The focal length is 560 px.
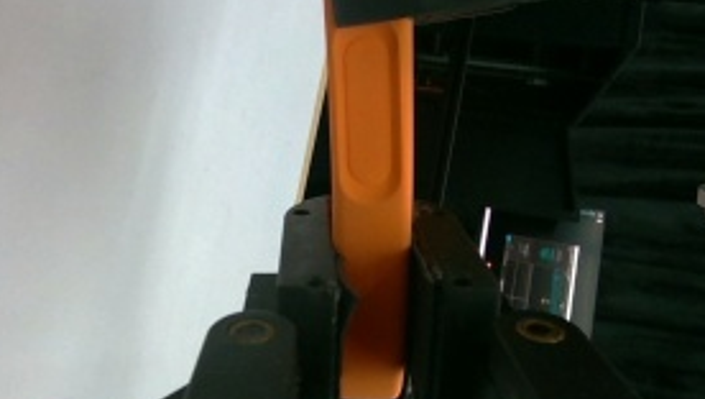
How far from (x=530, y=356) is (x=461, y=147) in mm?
1840

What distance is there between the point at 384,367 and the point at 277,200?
12.37 inches

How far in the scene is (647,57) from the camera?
2.226m

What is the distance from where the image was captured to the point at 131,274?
22.3cm

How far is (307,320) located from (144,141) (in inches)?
6.57

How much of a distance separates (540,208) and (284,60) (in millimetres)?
1495

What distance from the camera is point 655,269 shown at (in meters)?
2.204

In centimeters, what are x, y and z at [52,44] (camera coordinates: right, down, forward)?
(-9.0, -4.6, 16.2)

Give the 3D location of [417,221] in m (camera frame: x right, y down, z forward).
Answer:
(0.011, 0.004, 0.098)

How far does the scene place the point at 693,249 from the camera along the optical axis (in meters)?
2.210

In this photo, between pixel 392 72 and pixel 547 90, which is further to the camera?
pixel 547 90

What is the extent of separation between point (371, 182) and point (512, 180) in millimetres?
1783

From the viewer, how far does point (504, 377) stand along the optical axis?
0.069 m

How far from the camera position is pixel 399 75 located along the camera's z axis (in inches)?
3.18

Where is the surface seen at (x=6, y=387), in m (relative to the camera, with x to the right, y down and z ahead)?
(-0.106, 0.058, 0.162)

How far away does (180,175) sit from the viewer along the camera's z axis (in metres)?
0.251

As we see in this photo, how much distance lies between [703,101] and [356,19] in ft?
8.414

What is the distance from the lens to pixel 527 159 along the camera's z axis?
73.66 inches

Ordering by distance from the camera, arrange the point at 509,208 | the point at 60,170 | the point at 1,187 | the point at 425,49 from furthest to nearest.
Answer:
the point at 425,49, the point at 509,208, the point at 60,170, the point at 1,187

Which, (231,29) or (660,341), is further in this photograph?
(660,341)

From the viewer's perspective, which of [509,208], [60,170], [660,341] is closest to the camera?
[60,170]

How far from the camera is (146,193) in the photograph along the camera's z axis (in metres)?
0.226

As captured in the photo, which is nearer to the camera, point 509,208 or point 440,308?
point 440,308
